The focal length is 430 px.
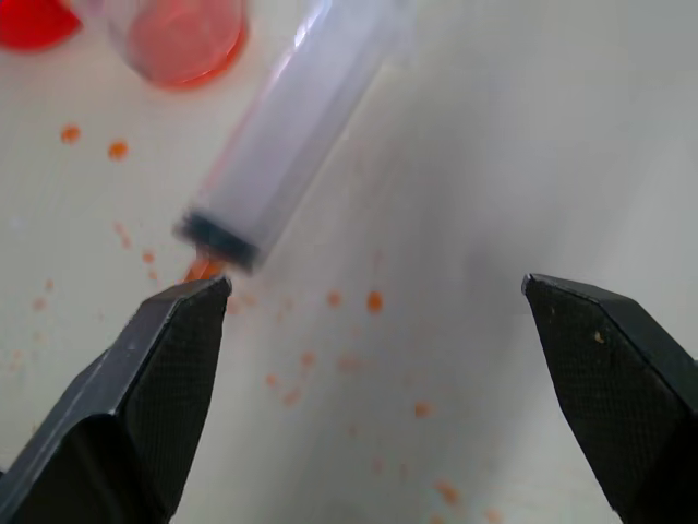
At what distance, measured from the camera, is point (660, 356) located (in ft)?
0.21

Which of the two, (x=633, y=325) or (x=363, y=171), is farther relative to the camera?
(x=363, y=171)

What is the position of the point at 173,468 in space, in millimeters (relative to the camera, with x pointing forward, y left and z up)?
(68, 27, -33)

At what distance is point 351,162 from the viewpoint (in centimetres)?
19.6

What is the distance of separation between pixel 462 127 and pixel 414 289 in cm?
7.6

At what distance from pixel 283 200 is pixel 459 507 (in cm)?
14.2

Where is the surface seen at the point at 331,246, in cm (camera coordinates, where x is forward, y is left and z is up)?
(18.9, 0.5, 0.7)

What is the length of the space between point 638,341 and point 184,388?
0.241 ft

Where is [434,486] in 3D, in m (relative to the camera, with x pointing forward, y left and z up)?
(0.159, -0.034, -0.083)

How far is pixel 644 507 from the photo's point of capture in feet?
0.21

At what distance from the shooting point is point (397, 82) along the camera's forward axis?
0.20 m

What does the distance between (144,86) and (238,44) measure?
0.06 meters

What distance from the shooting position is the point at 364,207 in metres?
0.19

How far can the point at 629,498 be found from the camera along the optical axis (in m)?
0.07

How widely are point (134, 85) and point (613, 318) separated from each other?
0.25 m

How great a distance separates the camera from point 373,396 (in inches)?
6.74

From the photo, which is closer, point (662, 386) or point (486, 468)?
point (662, 386)

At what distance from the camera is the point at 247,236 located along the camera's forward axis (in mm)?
195

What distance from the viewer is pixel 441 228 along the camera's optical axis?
18.1 cm

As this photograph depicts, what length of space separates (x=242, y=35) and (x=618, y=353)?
0.23 meters

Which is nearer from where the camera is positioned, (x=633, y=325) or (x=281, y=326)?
(x=633, y=325)
